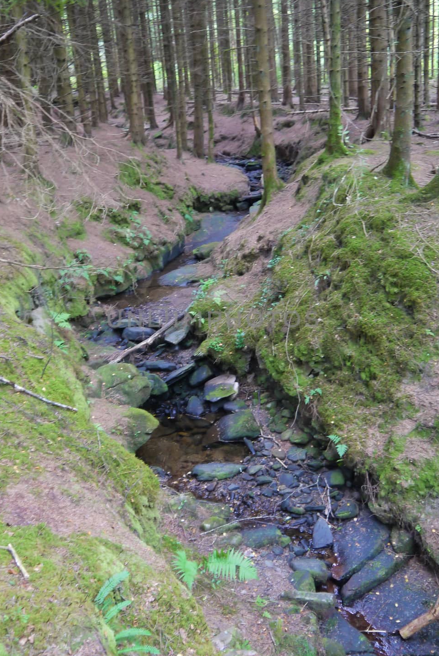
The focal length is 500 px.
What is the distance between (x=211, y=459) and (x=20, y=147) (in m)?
5.01

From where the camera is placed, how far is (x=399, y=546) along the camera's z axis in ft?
19.1

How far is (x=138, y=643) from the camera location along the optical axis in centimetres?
309

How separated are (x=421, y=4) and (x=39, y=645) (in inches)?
590

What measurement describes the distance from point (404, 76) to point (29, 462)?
7.83 metres

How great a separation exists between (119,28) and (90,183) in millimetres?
15397

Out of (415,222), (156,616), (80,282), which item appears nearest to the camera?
(156,616)

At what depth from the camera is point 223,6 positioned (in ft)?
84.5

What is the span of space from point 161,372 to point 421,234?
519cm

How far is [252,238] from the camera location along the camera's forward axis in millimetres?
11814

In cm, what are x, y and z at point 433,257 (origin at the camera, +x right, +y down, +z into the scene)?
(309, -101, 731)

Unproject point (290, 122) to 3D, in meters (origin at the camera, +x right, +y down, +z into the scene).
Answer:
(3.27, -9.45, 22.98)

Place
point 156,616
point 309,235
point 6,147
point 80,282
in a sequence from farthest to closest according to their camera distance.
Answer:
point 80,282, point 309,235, point 6,147, point 156,616

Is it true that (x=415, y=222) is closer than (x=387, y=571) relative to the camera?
No

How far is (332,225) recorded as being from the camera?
9168mm

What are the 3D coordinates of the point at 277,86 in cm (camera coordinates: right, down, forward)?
(327, -1363, 2818)

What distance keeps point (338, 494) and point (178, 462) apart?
2397 millimetres

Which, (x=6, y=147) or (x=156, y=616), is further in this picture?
(x=6, y=147)

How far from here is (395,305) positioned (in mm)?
7402

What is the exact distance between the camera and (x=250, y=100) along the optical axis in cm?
2760

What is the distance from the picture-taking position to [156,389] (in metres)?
9.17

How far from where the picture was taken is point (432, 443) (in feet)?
20.4

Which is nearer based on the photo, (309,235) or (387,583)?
(387,583)
